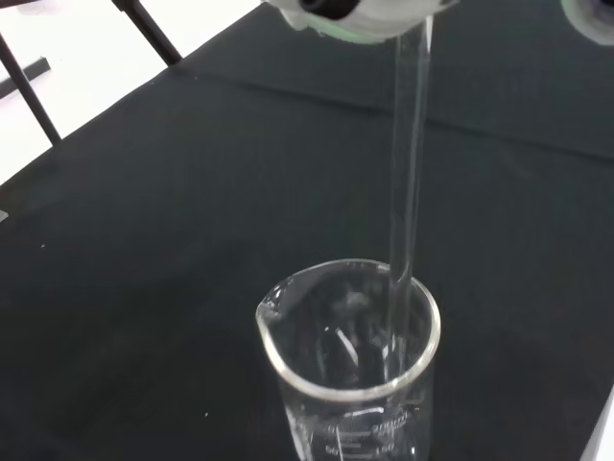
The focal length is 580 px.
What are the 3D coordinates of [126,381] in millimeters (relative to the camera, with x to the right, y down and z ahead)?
(-103, 85, 331)

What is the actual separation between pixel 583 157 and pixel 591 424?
217 millimetres

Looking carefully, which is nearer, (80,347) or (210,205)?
(80,347)

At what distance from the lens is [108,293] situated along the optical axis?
0.383 meters

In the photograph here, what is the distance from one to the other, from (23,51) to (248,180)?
7.838ft

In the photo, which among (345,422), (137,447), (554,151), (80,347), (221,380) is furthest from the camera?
(554,151)

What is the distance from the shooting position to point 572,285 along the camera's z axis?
0.344 metres

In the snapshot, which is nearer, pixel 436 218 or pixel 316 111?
pixel 436 218

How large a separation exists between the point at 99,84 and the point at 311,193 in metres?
1.956

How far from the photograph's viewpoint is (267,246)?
0.399 m

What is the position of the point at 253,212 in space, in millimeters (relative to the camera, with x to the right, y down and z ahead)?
(-41, -14, 426)

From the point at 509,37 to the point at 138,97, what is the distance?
364mm

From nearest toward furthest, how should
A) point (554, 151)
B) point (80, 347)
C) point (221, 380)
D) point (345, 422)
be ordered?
point (345, 422) < point (221, 380) < point (80, 347) < point (554, 151)

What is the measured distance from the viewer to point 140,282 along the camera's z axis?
386 mm

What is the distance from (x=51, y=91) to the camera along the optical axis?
2.165 meters

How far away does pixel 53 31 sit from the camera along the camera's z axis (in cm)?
255.3

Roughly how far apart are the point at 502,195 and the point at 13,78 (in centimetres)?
79.5

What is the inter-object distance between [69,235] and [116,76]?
6.316 feet

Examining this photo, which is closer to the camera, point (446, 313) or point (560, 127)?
point (446, 313)

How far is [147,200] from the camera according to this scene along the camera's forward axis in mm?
451

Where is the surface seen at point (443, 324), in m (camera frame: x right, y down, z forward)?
(0.076, 0.053, 0.335)

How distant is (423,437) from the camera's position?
24.9cm

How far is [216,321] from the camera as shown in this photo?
35.5 cm
